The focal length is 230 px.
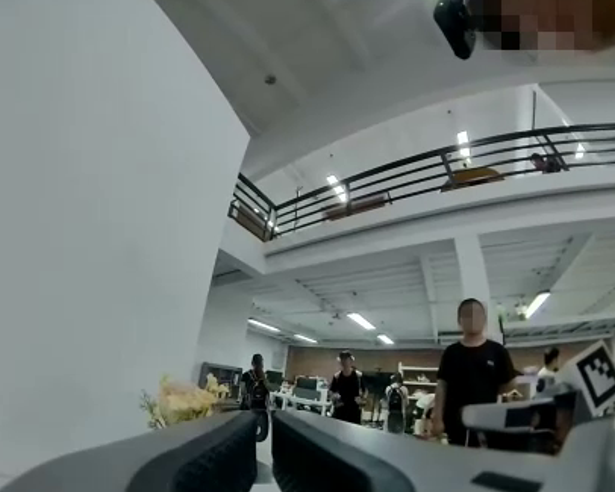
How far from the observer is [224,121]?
0.887 metres

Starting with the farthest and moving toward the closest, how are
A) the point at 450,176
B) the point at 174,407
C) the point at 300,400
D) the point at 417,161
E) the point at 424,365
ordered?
the point at 424,365 → the point at 300,400 → the point at 417,161 → the point at 450,176 → the point at 174,407

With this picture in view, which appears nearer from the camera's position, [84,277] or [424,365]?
[84,277]

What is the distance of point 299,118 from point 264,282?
3.597 metres

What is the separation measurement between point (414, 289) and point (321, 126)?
3417 mm

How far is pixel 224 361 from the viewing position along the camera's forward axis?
3574 millimetres

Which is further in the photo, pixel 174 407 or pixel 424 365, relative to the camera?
pixel 424 365

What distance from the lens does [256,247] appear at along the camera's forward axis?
3.163 meters

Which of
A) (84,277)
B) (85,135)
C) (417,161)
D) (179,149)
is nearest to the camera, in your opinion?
(84,277)

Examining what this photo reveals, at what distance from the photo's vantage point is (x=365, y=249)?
8.221ft

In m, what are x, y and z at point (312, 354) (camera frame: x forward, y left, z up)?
(6.203, -0.241, -3.158)

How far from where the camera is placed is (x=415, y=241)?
2266 mm

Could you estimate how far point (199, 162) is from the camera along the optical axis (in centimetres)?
71.3

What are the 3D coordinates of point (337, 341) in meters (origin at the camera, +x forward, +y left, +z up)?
(5.958, -0.883, -2.579)

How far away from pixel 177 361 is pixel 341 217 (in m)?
3.005

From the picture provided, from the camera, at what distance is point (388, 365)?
6.279 metres

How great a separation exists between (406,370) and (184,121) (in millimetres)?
7610

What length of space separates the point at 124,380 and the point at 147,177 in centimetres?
53.0

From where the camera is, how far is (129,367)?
360 mm

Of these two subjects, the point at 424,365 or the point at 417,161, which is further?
the point at 424,365

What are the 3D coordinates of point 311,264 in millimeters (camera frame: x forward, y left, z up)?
(2789, -49, -217)

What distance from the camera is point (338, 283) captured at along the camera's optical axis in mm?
3852

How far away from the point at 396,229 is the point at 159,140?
2.295 m
